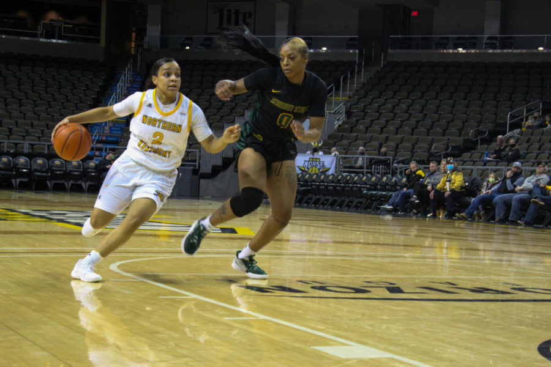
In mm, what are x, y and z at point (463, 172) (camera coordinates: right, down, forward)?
(4673, -281, 16891)

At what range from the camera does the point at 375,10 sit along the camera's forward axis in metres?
29.9

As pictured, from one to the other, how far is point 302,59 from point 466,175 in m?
12.9

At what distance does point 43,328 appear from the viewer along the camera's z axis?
2822 mm

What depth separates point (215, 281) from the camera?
4504 millimetres

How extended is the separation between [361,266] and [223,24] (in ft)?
91.0

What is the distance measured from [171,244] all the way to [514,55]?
22344mm

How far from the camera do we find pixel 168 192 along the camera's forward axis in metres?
4.68

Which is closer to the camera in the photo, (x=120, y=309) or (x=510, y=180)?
(x=120, y=309)

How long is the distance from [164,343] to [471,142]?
18.4 m

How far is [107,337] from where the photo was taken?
8.86ft

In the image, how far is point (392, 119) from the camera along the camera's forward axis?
2230 cm

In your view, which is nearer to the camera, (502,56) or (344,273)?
(344,273)

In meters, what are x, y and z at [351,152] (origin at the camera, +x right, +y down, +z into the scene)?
(2.29, -0.93, 20.47)

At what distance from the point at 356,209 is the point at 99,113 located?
1321 cm

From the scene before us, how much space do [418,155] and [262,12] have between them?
1534cm

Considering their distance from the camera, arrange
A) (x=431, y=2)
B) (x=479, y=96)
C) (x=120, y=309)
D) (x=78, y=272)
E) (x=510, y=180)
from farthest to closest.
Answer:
(x=431, y=2)
(x=479, y=96)
(x=510, y=180)
(x=78, y=272)
(x=120, y=309)

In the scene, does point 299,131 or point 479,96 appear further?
point 479,96

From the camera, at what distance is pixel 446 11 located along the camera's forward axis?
29156 millimetres

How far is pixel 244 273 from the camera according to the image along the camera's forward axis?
5.03 m

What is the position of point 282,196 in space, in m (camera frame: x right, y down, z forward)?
(0.05, 0.09, 4.87)

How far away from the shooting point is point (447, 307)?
3.80m

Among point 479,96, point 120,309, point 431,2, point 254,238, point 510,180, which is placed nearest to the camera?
point 120,309
